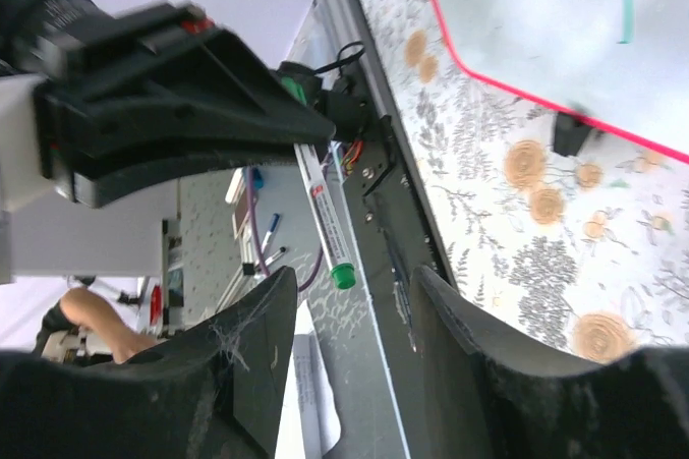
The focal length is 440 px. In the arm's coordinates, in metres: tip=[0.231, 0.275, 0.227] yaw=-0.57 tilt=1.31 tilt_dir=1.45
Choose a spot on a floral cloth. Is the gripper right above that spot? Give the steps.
Floral cloth: pixel (616, 250)
Going straight down, the gripper lands at: (671, 282)
Error right in the image ≈ -0.030 m
Error up in the image ≈ 0.022 m
Image right, in the arm's axes = (cos(yaw), sin(yaw)) = (cos(-0.57), sin(-0.57)) = (0.842, -0.540)
Image up, in the arm's axes = (-sin(yaw), cos(yaw)) = (0.540, 0.842)
Move = error right · image right + error up · image up = -0.030 · (0.842, -0.540) + 0.022 · (0.540, 0.842) = (-0.013, 0.035) m
Goal = tip + move = (0.231, 0.275) + (-0.013, 0.035) = (0.218, 0.310) m
Distance to move = √((-0.013)² + 0.035²) = 0.037 m
Lined up (within 0.02 m)? 0.037 ≥ 0.02, so no
